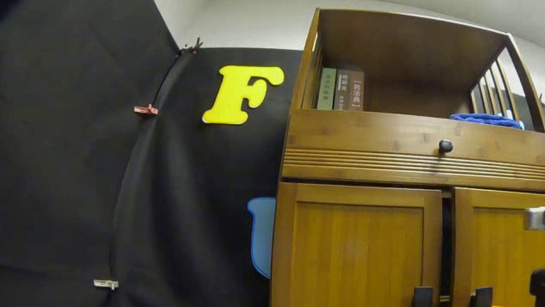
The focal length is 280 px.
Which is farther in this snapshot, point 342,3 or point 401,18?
point 342,3

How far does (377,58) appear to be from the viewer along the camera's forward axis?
0.839 m

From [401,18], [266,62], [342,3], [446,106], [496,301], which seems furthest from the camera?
[342,3]

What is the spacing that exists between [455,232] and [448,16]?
216.9 centimetres

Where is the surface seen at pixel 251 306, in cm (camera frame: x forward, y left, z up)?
(74.1, 10.0, -52.8)

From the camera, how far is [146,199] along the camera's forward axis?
0.907m

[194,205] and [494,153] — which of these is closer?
[494,153]

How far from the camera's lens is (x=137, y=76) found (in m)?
0.963

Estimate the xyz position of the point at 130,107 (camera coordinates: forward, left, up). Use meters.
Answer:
(0.935, 0.551, 0.208)

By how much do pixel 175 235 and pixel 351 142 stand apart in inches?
27.21

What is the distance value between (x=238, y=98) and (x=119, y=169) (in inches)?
21.21

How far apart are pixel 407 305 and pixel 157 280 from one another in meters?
0.793

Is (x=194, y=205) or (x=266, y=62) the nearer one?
(x=194, y=205)

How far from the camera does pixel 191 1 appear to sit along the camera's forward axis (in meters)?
1.818

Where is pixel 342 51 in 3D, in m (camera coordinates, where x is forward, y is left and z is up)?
(0.849, -0.210, 0.396)

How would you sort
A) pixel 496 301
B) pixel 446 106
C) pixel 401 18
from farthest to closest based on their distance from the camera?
pixel 446 106 > pixel 401 18 > pixel 496 301

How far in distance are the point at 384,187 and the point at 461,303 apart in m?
0.250

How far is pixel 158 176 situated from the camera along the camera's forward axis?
94.2 cm

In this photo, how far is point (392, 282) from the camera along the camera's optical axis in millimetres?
352

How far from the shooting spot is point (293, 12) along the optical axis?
1.825 m

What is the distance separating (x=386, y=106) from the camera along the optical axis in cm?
87.9

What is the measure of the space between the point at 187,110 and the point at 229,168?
34.5 centimetres

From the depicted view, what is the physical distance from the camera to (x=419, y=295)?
0.312 metres
